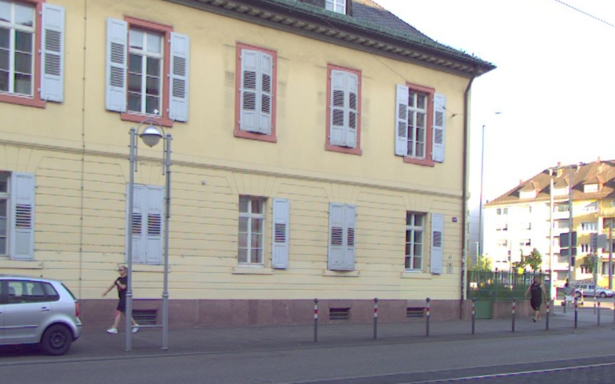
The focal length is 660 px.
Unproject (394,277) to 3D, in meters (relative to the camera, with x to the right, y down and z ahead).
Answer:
(2.89, 2.83, 23.16)

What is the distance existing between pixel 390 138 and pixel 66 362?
1538 cm

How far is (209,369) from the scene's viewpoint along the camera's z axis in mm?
10074

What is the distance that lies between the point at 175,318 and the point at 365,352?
6.32 m

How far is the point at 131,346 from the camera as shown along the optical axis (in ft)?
41.0

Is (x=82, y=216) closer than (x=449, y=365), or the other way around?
(x=449, y=365)

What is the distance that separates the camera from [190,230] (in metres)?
18.0

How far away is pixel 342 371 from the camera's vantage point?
382 inches

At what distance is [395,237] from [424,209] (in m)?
1.76

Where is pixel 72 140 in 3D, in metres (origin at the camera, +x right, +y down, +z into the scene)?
(-5.81, -1.27, 15.86)

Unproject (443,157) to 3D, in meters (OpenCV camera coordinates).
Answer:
(4.72, -1.11, 25.15)

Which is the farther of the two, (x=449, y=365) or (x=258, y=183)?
(x=258, y=183)

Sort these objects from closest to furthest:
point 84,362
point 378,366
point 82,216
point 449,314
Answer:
1. point 84,362
2. point 378,366
3. point 82,216
4. point 449,314

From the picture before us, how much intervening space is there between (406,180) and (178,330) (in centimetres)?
1102

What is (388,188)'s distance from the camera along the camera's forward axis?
23157 mm

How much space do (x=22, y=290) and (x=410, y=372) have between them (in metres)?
7.69

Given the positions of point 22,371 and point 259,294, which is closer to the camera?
point 22,371

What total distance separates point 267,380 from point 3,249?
911 cm

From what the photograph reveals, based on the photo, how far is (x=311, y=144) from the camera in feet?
69.1

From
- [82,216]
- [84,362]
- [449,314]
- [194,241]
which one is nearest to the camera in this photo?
[84,362]

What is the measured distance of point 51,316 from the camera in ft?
37.7

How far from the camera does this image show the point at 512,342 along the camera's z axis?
16077mm

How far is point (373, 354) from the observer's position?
12745 millimetres
